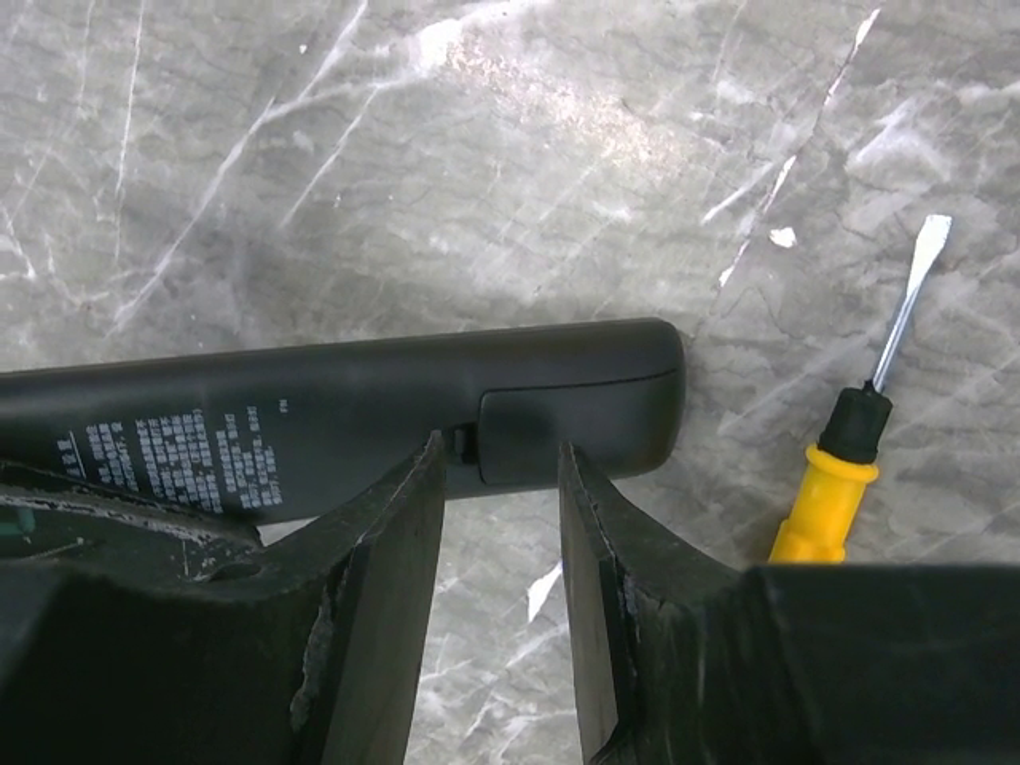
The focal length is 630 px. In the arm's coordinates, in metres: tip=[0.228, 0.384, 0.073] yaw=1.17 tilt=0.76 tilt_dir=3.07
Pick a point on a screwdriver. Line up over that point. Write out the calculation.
Screwdriver: at (840, 461)
Going straight down, the gripper lands at: (512, 445)
Gap right in the image ≈ 0.082 m
Gap up in the image ≈ -0.008 m
Image right, in the arm's axes = (cos(yaw), sin(yaw)) = (cos(1.17), sin(1.17)) = (0.390, 0.921)
Image up, in the arm's axes = (-sin(yaw), cos(yaw)) = (-0.921, 0.390)
Move = gap right × image right + gap up × image up = 0.082 × (0.390, 0.921) + (-0.008) × (-0.921, 0.390) = (0.039, 0.072) m
New position = tip + move = (0.228, 0.384) + (0.039, 0.072) = (0.267, 0.456) m
Distance to move = √(0.039² + 0.072²) = 0.082 m
Lined up already (within 0.02 m)? 0.082 ≥ 0.02, so no
